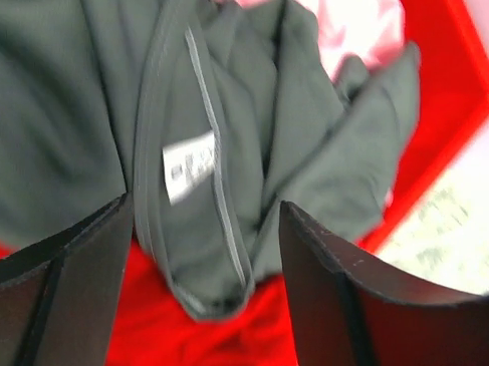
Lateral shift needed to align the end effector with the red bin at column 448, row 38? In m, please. Right: 0.166 m.
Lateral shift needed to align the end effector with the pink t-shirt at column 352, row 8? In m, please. Right: 0.090 m.
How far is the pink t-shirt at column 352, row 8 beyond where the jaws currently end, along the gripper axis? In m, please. About 0.159 m.
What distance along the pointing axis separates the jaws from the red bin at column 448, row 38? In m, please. About 0.165 m.
